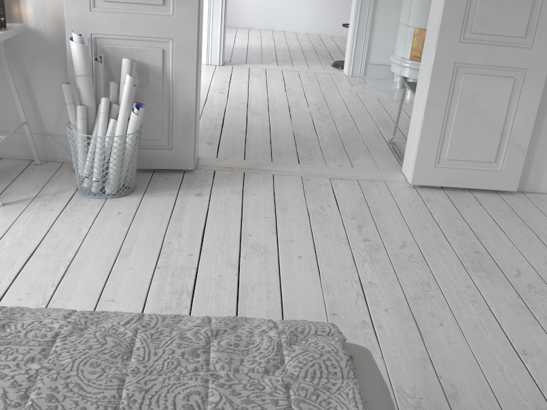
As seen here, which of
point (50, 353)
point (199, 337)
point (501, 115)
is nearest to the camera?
point (50, 353)

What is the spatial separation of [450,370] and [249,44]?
624 cm

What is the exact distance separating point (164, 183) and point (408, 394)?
1.91 metres

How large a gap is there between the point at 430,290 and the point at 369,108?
117 inches

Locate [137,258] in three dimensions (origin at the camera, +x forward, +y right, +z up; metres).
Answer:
(2.62, -0.58, -0.23)

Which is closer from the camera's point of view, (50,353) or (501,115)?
(50,353)

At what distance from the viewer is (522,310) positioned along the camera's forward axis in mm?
2476

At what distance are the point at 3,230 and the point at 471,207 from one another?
8.01ft

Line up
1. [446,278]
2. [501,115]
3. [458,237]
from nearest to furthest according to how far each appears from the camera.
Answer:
[446,278] → [458,237] → [501,115]

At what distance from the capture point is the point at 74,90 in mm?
3232

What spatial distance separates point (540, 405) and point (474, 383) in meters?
0.21

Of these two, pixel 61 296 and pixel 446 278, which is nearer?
pixel 61 296

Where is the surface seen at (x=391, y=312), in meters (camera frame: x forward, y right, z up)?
(2.38, 0.47, -0.43)

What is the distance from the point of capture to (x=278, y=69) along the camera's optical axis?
6412mm

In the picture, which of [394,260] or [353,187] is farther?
[353,187]

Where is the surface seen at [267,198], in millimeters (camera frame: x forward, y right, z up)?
(3307, -33, 36)

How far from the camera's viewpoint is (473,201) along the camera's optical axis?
3513mm

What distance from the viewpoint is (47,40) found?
3271 mm

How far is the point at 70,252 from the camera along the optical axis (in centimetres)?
262

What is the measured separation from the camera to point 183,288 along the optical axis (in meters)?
2.44

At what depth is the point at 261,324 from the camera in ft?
4.24

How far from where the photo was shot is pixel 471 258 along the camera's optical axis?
2854 mm

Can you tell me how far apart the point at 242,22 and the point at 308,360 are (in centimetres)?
829
